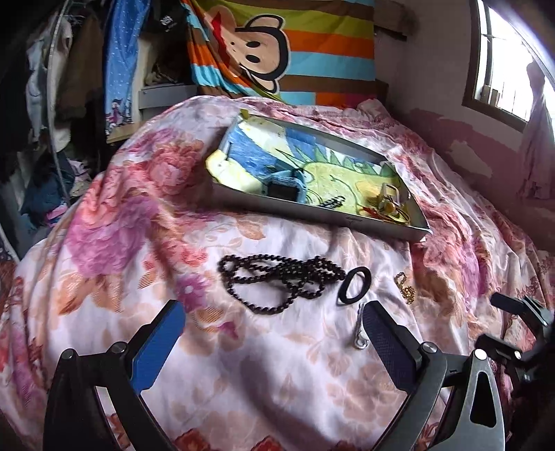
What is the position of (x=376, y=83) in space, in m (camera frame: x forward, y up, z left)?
(1.321, 1.379, -0.889)

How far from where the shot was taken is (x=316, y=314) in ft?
0.584

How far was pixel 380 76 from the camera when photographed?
1298 millimetres

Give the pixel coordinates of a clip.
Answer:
(360,331)

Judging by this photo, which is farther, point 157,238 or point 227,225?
point 227,225

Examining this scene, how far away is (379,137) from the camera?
1.043 meters

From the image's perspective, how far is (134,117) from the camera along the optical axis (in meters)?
0.931

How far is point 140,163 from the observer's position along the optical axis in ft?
0.995

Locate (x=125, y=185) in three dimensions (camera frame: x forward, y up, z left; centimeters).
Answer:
(24.1, 7.9, 21.1)

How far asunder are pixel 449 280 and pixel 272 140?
0.390 metres

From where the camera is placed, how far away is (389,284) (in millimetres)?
234

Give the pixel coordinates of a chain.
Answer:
(406,289)

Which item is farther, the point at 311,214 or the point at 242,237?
the point at 311,214

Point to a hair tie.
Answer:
(353, 286)

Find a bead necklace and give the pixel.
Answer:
[277,281]

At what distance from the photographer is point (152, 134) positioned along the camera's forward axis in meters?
0.362

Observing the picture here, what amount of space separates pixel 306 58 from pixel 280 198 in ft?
5.188

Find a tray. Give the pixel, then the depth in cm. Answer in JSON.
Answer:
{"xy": [312, 207], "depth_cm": 25.0}

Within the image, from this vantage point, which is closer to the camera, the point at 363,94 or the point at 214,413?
the point at 214,413

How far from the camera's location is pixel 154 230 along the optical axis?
0.590 ft

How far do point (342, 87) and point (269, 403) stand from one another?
1.838 meters

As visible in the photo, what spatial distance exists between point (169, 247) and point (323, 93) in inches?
66.39

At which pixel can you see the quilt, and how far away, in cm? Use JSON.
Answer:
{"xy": [138, 226], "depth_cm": 19.0}
